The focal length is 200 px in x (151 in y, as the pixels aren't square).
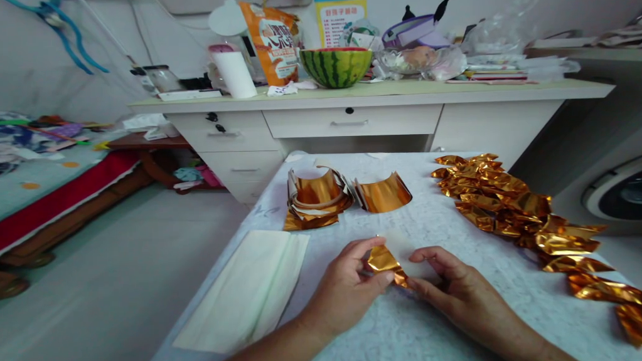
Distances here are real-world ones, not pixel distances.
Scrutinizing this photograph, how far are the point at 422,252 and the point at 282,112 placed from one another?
54.4 centimetres

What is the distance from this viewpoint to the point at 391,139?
1022 mm

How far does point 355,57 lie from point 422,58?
208mm

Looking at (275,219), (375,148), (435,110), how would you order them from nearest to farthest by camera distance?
(275,219) → (435,110) → (375,148)

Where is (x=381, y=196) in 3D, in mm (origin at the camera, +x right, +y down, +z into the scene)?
(130, 44, 410)

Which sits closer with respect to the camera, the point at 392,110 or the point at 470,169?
the point at 470,169

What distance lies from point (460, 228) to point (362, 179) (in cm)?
24.4

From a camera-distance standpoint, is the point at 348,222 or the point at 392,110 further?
the point at 392,110

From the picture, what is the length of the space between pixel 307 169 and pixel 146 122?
1143 mm

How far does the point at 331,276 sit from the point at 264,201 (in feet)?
0.918

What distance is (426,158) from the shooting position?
0.526 meters

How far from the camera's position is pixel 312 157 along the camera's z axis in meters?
0.616

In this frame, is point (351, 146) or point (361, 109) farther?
point (351, 146)

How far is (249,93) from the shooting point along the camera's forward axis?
1.771 feet

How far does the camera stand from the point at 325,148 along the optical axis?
1.090 m

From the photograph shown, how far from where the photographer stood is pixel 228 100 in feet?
1.852

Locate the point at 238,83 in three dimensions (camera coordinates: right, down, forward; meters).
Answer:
(-0.212, -0.340, 0.513)

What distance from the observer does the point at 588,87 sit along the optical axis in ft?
1.172

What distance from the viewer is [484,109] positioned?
0.450 meters

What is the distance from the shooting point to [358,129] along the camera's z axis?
56.4 cm

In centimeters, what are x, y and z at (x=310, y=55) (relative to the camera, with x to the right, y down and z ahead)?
(-2.7, -42.1, 46.3)

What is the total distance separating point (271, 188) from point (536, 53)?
3.443ft

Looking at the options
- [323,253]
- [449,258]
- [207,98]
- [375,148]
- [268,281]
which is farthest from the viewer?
[375,148]
